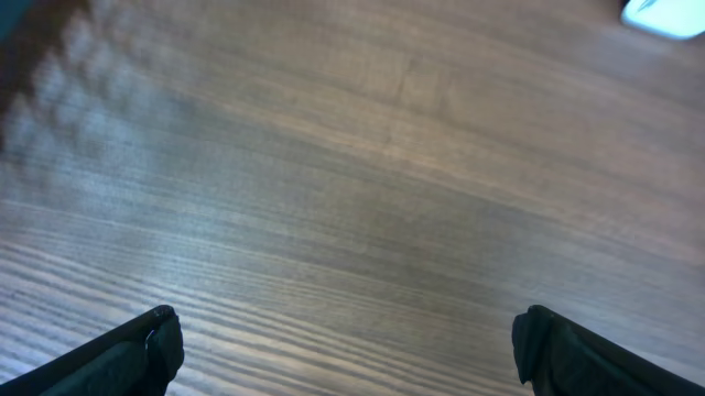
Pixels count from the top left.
Okay, the spot at (570, 380) versus the spot at (77, 183): which one's closer to the camera?
a: the spot at (570, 380)
b: the spot at (77, 183)
Answer:
a
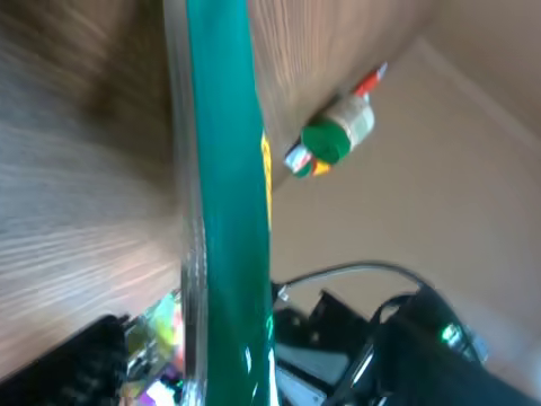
Okay, the spot at (472, 325) versus the spot at (27, 328): which one's closer to the camera?
a: the spot at (472, 325)
b: the spot at (27, 328)
Answer:
b
